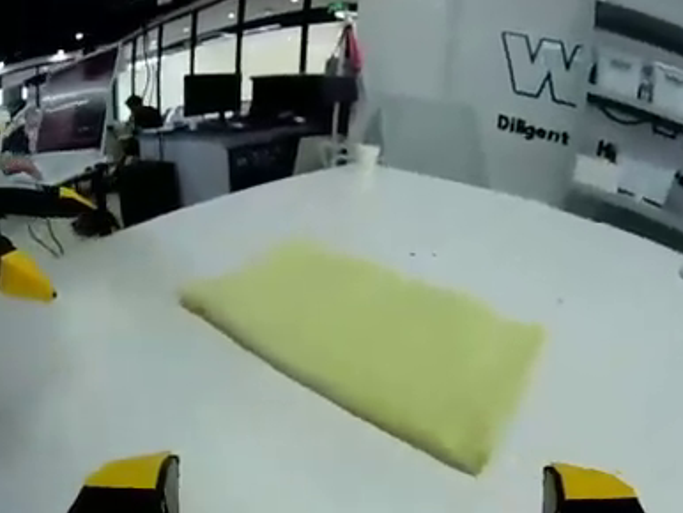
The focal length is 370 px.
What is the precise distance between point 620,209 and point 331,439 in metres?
2.42

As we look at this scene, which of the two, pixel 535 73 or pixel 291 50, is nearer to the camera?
pixel 535 73

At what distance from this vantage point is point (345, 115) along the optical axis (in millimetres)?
2732

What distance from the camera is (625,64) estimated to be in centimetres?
136.1

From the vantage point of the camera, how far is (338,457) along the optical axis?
237 millimetres

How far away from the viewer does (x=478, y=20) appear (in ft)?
7.14

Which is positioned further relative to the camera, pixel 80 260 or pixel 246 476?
pixel 80 260

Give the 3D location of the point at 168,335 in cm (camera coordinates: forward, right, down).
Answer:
(35.3, -17.9, 7.8)

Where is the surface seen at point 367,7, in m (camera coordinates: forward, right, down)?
(2.391, 0.174, -1.899)

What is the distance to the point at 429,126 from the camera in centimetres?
129.6

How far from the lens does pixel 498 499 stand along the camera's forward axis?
0.20 m

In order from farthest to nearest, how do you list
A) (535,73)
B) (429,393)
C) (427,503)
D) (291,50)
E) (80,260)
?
1. (291,50)
2. (535,73)
3. (80,260)
4. (429,393)
5. (427,503)

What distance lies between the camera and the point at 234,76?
9.312ft

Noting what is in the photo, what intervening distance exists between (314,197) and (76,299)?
541 millimetres

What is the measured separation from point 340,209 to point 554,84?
2.23 metres

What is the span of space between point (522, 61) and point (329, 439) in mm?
2711

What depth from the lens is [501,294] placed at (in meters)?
0.46

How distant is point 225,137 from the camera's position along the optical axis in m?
2.11

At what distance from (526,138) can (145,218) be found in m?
2.79

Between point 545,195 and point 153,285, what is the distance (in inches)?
100.44

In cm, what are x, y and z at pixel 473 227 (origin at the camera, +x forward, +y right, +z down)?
(70.1, 25.6, -6.0)

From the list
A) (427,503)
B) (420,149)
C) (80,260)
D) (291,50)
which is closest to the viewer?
(427,503)

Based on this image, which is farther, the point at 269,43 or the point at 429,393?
the point at 269,43
